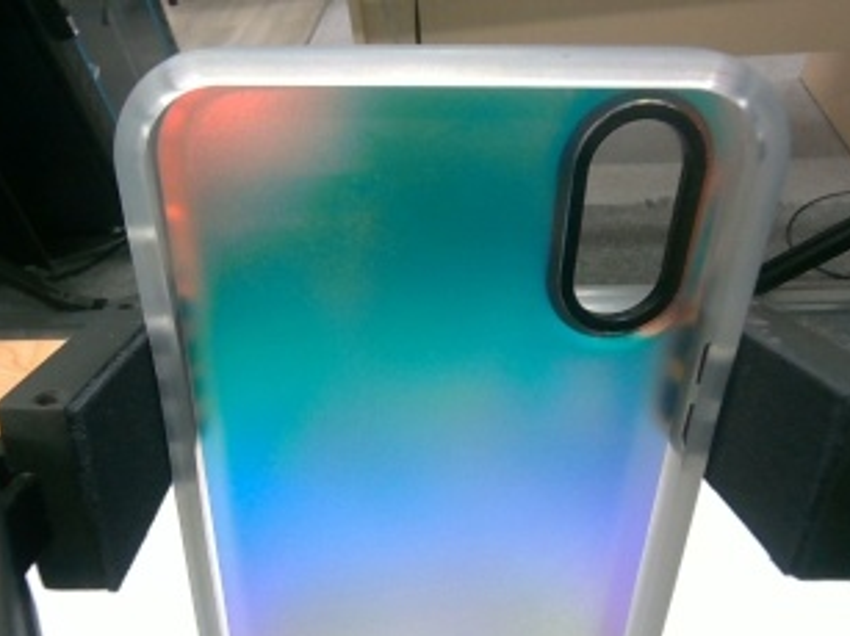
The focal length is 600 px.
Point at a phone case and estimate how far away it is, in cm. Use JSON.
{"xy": [449, 402], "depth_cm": 8.9}
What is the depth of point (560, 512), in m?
0.096
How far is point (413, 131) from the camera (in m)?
0.074
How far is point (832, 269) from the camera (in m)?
1.294
